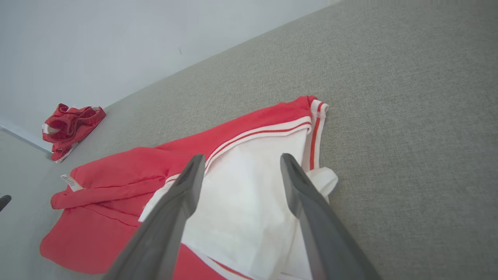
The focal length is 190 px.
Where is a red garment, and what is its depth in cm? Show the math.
Position in the image: (71, 123)
Edge pixels: (54, 111), (82, 139)
Size in pixels = sqrt((82 - 54)^2 + (139 - 111)^2) = 40 px
Real size: about 9.0 cm
Depth = focal length * real size / size in pixels = 190 * 9.0 / 40 = 42.8 cm
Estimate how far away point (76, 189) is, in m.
0.28
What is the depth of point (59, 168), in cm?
45.0
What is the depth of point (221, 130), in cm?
21.7
